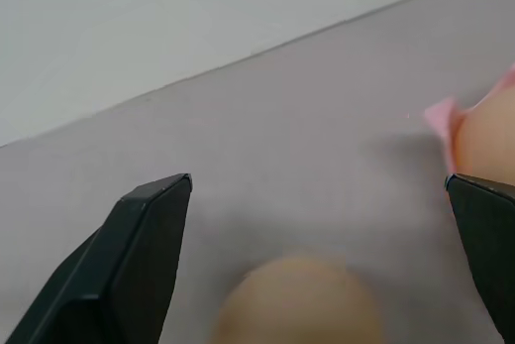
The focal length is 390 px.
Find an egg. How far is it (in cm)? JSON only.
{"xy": [298, 326], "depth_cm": 7.9}
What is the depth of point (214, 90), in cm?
15.5
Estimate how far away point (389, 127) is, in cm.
14.5
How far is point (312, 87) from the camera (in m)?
0.156
